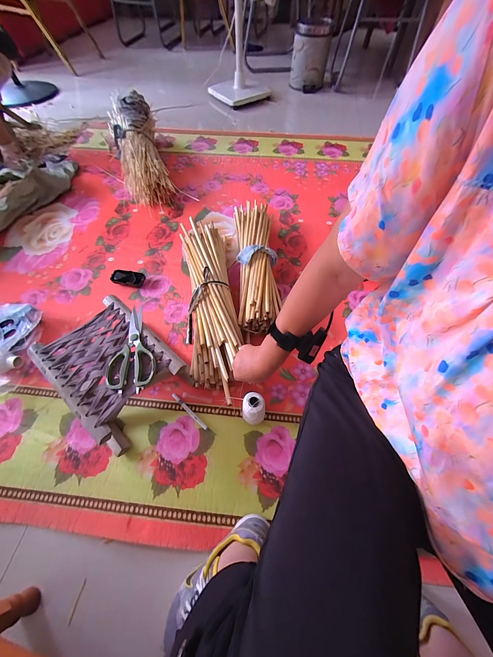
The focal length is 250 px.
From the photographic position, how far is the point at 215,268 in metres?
0.765

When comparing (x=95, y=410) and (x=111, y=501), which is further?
(x=111, y=501)

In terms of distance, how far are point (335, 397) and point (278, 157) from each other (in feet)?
4.435

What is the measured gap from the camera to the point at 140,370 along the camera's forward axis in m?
0.540

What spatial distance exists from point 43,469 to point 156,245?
0.760m

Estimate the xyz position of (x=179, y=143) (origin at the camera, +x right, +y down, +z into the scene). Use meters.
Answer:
(-0.354, -0.974, 1.324)

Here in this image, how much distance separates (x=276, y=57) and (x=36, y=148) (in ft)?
5.908

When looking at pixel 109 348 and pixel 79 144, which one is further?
pixel 79 144

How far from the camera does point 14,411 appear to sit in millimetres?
658

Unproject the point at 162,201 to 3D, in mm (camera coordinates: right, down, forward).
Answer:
(-362, -550, 1088)

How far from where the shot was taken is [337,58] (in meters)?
1.926

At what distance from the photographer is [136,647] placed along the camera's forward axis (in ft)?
1.477

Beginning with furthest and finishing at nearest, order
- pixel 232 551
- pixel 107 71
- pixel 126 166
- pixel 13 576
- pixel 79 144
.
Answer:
1. pixel 107 71
2. pixel 79 144
3. pixel 126 166
4. pixel 13 576
5. pixel 232 551

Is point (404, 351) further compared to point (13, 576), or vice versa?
point (13, 576)

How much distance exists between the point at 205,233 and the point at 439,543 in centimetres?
84.7

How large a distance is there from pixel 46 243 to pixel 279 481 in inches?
45.02

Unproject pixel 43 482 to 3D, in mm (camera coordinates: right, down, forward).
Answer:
(-462, 351, 574)

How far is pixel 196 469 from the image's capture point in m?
0.584

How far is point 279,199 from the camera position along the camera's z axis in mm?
1118

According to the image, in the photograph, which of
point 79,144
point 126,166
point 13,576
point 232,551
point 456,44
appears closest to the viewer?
point 456,44

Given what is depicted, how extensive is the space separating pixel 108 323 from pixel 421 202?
62.7 cm

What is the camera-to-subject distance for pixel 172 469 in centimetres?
58.4

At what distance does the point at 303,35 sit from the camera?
4.994ft
